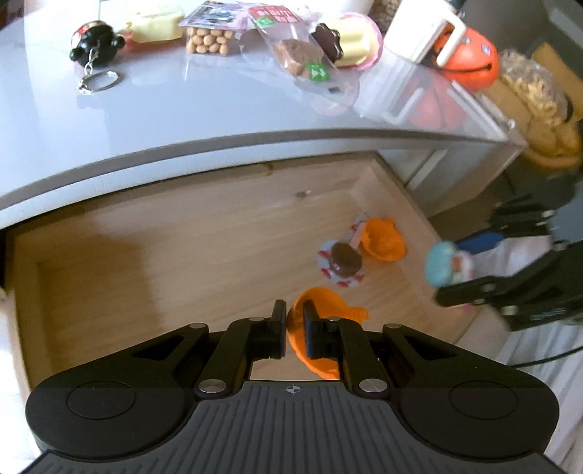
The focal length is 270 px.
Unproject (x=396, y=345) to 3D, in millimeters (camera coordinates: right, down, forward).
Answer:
(33, 33, 79)

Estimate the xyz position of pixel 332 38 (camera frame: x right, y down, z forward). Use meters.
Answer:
(0.026, -0.135, 0.139)

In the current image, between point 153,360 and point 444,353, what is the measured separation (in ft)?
0.300

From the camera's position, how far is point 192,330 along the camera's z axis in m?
0.089

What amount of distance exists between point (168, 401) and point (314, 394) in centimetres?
3.6

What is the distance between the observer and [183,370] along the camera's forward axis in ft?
0.227

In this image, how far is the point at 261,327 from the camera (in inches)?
3.91

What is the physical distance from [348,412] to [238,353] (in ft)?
0.126

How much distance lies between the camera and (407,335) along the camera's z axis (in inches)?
3.36

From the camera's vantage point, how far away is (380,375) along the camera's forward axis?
6.5 centimetres

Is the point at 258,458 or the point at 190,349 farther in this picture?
the point at 190,349

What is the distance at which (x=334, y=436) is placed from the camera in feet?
0.147

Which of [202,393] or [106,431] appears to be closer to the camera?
[106,431]

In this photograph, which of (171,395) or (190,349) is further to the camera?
(190,349)

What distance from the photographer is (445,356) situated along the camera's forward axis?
0.074 m

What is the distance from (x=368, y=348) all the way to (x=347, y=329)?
1.6 cm

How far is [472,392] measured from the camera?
0.051 meters

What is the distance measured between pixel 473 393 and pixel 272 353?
7.1 cm

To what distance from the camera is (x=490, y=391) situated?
0.161 ft

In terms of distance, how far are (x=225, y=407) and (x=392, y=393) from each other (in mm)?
41

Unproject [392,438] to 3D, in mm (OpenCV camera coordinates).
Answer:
(20, 40, 42)
